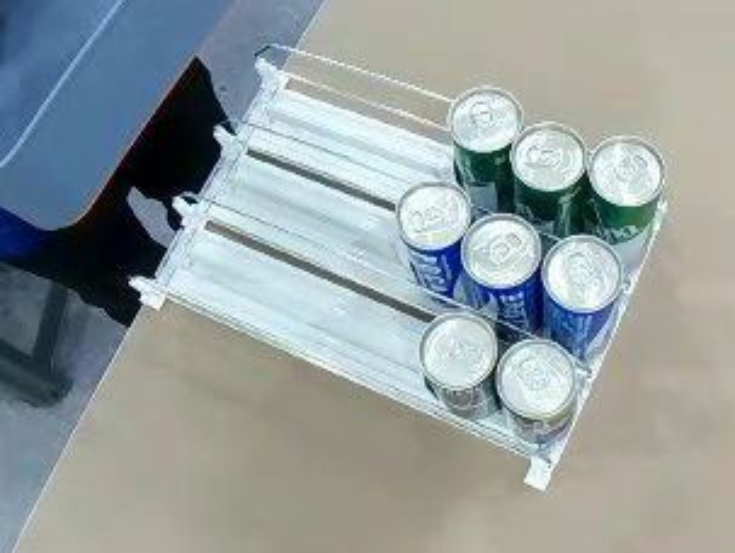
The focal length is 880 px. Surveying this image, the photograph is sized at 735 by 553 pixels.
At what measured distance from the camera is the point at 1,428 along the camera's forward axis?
5.661 ft

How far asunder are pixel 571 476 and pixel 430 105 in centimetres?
34.1

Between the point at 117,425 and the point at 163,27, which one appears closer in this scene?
the point at 163,27

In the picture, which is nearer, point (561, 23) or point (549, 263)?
point (549, 263)

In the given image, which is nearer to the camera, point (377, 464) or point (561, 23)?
point (377, 464)

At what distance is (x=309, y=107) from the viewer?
0.779 m

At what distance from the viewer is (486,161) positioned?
597 millimetres

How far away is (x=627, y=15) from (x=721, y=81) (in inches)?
4.19

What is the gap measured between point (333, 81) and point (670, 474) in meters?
0.450

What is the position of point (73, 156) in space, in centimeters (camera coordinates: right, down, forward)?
(-19.9, -8.4, 57.0)

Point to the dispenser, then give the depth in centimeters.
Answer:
(297, 209), 74.8 centimeters

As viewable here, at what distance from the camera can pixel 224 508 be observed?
0.678 meters

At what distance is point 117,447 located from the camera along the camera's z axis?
713mm

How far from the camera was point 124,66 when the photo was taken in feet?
1.862

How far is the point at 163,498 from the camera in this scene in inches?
27.17

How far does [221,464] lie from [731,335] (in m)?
0.421

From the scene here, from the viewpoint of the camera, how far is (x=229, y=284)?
737 mm

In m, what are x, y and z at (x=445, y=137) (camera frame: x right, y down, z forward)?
(0.067, -0.121, 0.747)
